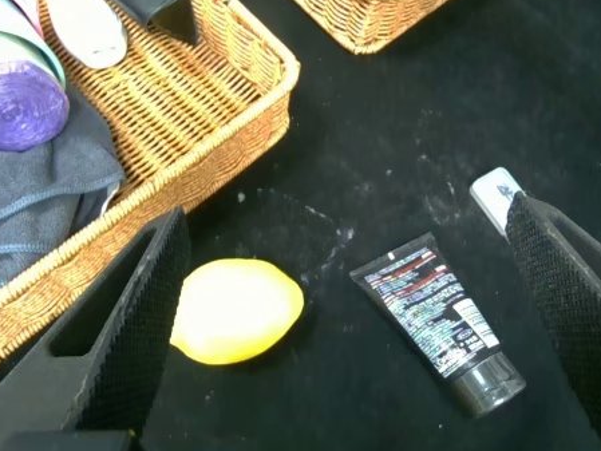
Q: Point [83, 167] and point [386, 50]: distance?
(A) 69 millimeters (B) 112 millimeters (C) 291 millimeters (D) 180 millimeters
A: C
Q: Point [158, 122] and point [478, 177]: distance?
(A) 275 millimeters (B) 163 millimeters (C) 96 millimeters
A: A
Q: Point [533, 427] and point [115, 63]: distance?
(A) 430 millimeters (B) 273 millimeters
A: A
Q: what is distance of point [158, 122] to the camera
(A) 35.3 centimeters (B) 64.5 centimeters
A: A
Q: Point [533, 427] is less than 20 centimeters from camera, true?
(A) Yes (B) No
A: B
